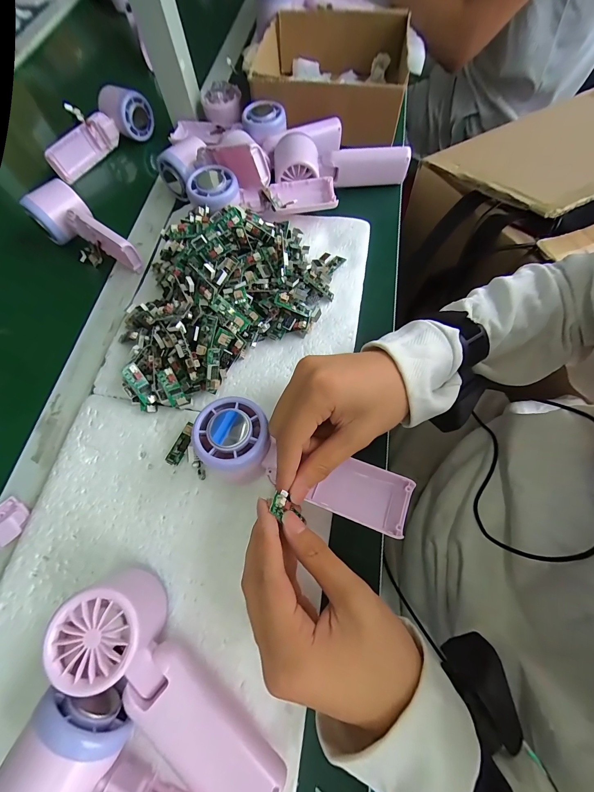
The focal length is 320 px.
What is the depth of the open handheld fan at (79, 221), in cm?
37.9
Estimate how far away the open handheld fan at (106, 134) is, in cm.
46.1
